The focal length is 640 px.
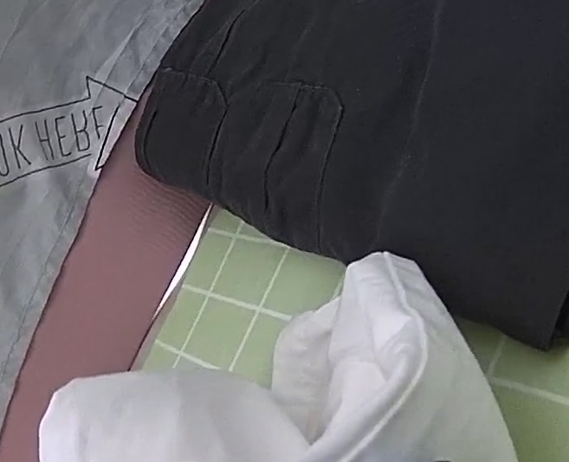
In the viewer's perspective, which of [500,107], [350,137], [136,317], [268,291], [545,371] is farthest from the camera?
[136,317]

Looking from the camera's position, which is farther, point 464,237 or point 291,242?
point 291,242

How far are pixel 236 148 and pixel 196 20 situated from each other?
11.9 cm

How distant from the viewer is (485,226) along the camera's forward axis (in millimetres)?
225

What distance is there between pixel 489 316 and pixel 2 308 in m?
0.286

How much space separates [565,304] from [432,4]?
0.496 feet

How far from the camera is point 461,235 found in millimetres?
230

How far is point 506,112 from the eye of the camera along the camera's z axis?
0.778ft

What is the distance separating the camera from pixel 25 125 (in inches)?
14.61

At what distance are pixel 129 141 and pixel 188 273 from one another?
0.093 meters

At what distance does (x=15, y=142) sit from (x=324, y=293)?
0.210m

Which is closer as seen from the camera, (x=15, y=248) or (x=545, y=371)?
(x=545, y=371)

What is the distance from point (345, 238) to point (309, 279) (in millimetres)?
53

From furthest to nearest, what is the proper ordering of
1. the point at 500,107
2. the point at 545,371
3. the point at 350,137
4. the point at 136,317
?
the point at 136,317 > the point at 350,137 > the point at 500,107 > the point at 545,371

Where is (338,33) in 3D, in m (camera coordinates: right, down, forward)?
(0.025, -0.098, 0.310)

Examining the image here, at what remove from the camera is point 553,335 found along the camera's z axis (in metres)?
0.211

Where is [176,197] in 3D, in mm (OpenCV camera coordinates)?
(-69, -22, 412)

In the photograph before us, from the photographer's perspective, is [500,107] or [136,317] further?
[136,317]

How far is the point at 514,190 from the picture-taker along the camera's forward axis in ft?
0.734

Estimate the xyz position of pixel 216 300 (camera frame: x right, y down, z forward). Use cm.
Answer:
(-3.8, 3.9, 36.4)

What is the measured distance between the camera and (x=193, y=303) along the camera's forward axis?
0.379 meters

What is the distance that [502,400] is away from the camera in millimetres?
215

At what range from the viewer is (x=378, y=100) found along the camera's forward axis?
0.279 metres
